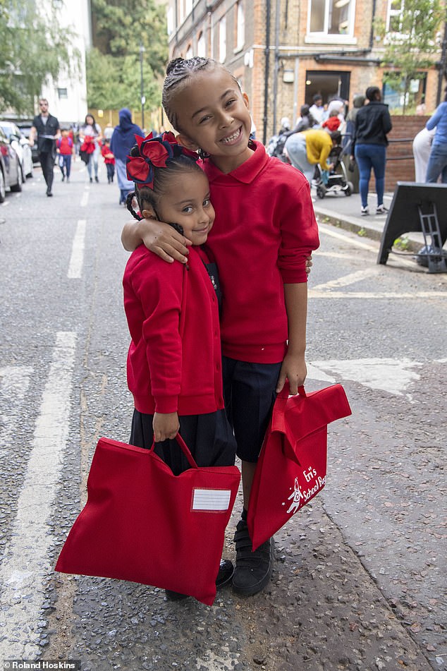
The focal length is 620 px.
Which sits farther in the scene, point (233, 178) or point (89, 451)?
point (89, 451)

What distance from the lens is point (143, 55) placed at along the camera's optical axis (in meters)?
55.0

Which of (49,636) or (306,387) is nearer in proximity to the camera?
(49,636)

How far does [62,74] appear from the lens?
135 ft

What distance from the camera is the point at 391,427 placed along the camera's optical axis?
10.3 feet

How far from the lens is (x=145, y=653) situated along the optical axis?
1753 mm

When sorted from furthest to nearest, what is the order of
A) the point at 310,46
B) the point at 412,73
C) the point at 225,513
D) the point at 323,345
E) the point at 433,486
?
the point at 310,46 → the point at 412,73 → the point at 323,345 → the point at 433,486 → the point at 225,513

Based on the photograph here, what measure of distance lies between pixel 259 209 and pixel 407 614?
1304 millimetres

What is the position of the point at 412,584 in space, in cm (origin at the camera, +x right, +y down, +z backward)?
(62, 81, -202)

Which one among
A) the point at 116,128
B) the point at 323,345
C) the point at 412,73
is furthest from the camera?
the point at 412,73

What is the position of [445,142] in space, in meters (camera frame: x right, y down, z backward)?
(2.73, -2.38, -7.61)

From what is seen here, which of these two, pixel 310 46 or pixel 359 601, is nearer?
pixel 359 601

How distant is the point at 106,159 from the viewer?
61.0 ft

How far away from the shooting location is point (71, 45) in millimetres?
36562

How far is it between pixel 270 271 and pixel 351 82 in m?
23.4

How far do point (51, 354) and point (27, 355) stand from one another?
0.53 ft

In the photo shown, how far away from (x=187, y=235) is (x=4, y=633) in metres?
1.29

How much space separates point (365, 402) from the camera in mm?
3434

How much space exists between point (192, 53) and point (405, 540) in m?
36.0

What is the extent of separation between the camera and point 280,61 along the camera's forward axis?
2209 centimetres

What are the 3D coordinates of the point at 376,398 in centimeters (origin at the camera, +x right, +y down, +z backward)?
(87, 36, -350)

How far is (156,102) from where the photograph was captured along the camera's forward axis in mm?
51000

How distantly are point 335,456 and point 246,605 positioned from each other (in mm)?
1046
